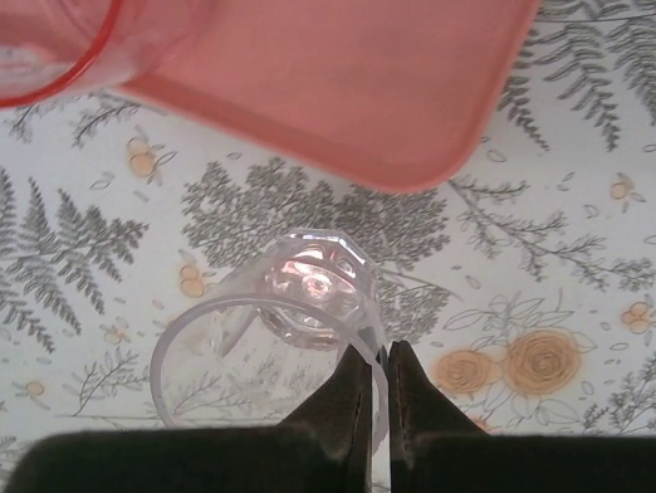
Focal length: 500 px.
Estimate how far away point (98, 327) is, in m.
0.246
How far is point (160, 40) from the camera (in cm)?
19.3
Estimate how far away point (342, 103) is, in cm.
20.4
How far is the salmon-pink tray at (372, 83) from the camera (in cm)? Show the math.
Real size ≈ 14.8 cm
Edges: (126, 89), (499, 89)
Size in the image = 499 - 126 = 373 px
Distance = focal length × real size / size in the image = 500 × 14.8 / 373 = 19.8 cm
